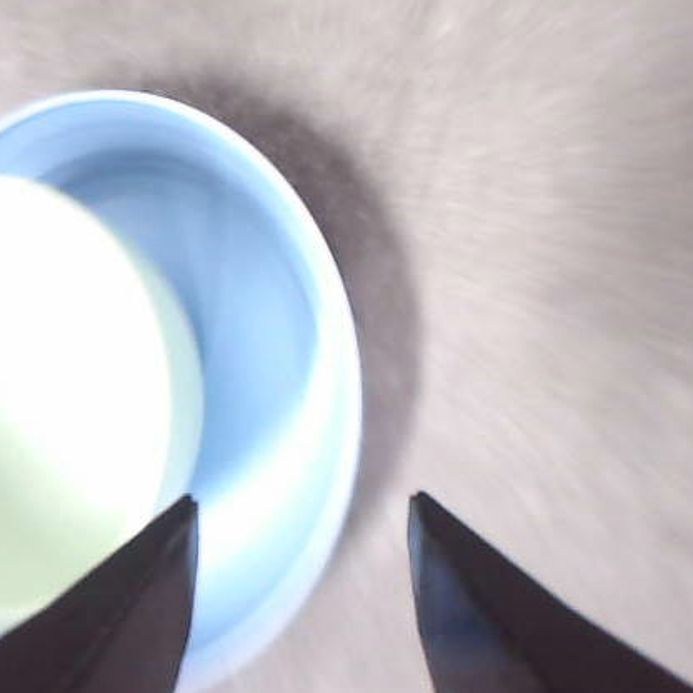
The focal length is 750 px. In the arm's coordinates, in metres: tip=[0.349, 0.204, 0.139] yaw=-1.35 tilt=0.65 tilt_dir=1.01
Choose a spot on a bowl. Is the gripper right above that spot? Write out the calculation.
Bowl: pixel (5, 393)
Going straight down, the gripper lands at: (478, 465)
Error right in the picture: about -0.161 m
Error up in the picture: about 0.020 m
Picture right, in the arm's axes = (cos(yaw), sin(yaw)) = (cos(-1.35), sin(-1.35)) = (0.219, -0.976)
Picture up, in the arm's axes = (-sin(yaw), cos(yaw)) = (0.976, 0.219)
Move = error right * picture right + error up * picture up = -0.161 * (0.219, -0.976) + 0.020 * (0.976, 0.219) = (-0.016, 0.162) m
Goal = tip + move = (0.349, 0.204) + (-0.016, 0.162) = (0.333, 0.366) m
Distance to move = sqrt((-0.016)^2 + 0.162^2) = 0.163 m
Lined up (within 0.02 m)? 0.163 >= 0.02, so no
